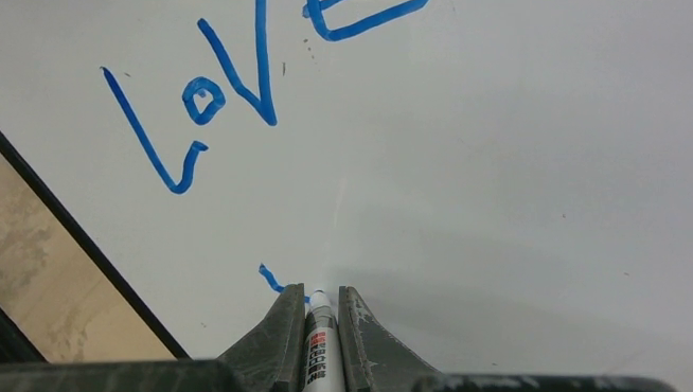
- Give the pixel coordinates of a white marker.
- (320, 382)
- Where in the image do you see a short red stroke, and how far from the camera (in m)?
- I can't see the short red stroke here.
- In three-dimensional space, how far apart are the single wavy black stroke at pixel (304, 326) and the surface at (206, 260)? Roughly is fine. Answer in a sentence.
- I don't see a single wavy black stroke.
